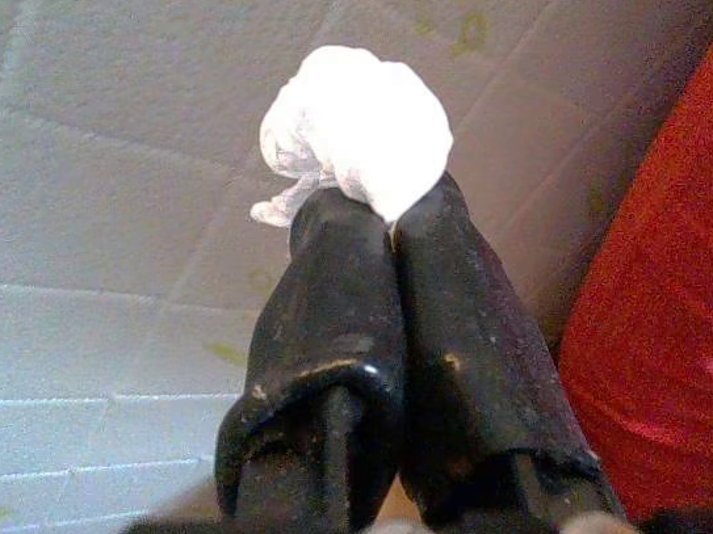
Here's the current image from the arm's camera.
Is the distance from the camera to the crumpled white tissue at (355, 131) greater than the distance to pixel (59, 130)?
nope
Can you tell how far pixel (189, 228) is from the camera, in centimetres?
27.5 cm
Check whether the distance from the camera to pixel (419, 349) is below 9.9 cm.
yep
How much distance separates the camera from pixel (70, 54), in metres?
0.195 m
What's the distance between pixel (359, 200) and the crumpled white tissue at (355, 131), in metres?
0.009 m
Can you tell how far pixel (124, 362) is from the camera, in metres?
0.336 m
